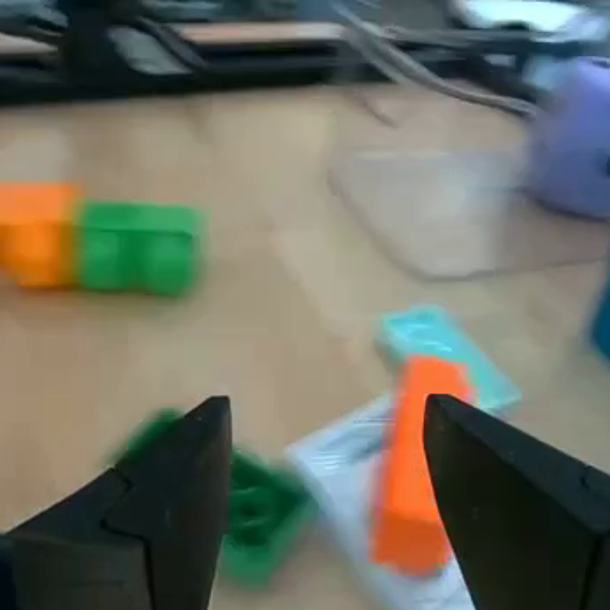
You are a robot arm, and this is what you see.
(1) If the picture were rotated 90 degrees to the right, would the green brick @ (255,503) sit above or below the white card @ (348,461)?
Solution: Above.
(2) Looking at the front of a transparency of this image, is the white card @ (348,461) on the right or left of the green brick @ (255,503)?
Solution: Right.
